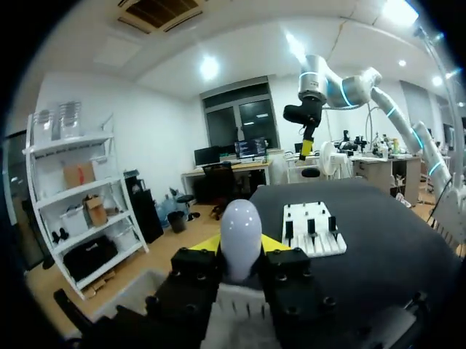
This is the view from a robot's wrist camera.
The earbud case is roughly 0.024 m across.
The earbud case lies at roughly 0.084 m from the camera.
